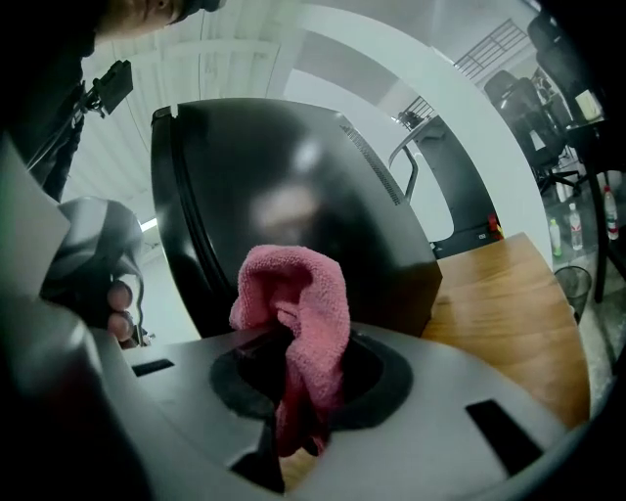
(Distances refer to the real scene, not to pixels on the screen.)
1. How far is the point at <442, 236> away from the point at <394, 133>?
approximately 2.49 meters
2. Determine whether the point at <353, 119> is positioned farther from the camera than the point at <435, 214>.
yes
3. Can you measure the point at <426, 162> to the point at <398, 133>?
approximately 2.44 meters
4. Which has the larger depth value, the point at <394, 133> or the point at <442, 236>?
the point at <394, 133>
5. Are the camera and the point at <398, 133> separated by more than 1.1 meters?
yes
